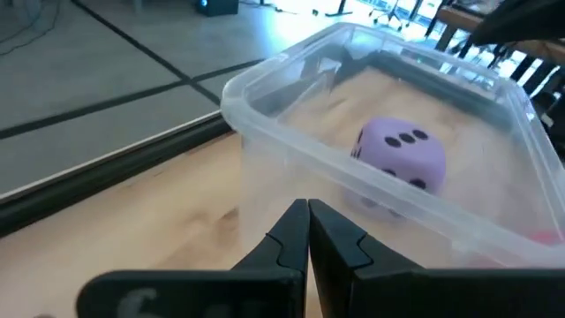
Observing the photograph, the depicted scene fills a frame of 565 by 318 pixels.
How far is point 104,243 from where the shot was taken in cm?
22.8

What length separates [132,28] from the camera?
105.51 inches

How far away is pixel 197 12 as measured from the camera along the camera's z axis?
11.058 ft

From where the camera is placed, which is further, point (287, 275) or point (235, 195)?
point (235, 195)

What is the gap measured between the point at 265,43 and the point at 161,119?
1776mm

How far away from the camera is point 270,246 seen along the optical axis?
68 mm

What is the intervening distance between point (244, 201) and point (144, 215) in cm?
9.0

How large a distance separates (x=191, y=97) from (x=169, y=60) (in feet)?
1.990

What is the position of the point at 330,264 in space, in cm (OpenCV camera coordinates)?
(1.2, 2.7, 7.5)

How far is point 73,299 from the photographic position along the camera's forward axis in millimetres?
195

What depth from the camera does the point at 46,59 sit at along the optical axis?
6.458ft

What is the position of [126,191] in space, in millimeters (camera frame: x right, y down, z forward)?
(-149, 28, 270)

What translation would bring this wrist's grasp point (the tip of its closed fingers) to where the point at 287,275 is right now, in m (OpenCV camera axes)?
(-0.010, -0.005, -0.075)

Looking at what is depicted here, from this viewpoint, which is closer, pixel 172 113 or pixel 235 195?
pixel 235 195

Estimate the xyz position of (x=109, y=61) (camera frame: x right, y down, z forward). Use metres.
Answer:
(-1.310, -0.756, 2.130)

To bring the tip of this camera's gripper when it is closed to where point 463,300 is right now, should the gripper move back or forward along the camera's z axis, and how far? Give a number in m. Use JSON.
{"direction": "back", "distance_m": 0.074}

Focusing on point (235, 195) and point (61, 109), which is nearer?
point (235, 195)

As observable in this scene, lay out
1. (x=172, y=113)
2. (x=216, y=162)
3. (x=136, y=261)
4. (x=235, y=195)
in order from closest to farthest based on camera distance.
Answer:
1. (x=136, y=261)
2. (x=235, y=195)
3. (x=216, y=162)
4. (x=172, y=113)

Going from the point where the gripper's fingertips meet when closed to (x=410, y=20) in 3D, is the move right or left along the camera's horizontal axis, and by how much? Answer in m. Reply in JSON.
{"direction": "right", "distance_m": 1.841}

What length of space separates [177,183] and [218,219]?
61 mm

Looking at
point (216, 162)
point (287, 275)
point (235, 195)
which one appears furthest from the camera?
point (216, 162)

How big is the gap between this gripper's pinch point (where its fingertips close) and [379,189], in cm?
5.4

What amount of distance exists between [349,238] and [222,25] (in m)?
3.598

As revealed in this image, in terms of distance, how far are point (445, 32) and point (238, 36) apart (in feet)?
6.926

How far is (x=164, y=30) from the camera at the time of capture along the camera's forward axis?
110.24 inches

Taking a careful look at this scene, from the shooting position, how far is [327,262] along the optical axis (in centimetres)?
7.9

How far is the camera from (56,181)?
0.244m
